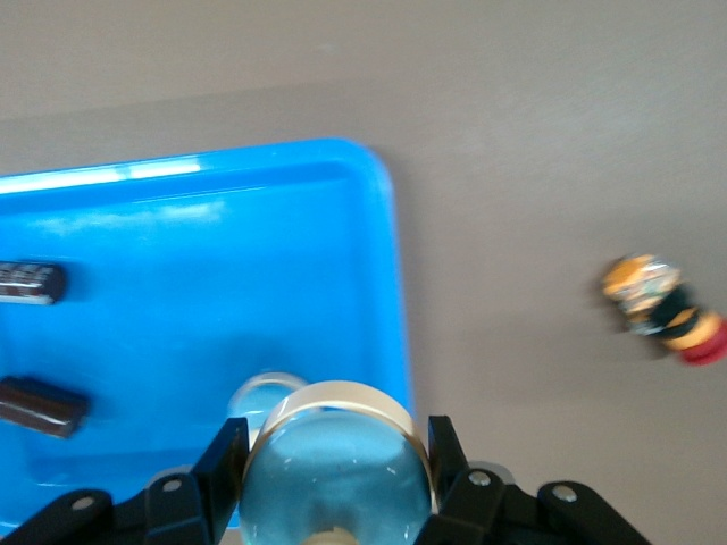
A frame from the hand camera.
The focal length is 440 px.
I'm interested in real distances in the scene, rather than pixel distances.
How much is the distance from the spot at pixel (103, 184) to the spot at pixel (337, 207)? 14.9 cm
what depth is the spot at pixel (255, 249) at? 31.0 cm
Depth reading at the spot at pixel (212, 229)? 30.9 cm
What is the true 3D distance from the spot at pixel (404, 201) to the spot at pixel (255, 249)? 11.0 cm
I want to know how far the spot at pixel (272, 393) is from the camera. 30.1 cm
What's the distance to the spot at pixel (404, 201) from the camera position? 30.3 cm
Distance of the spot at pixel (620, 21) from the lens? 27.9 cm
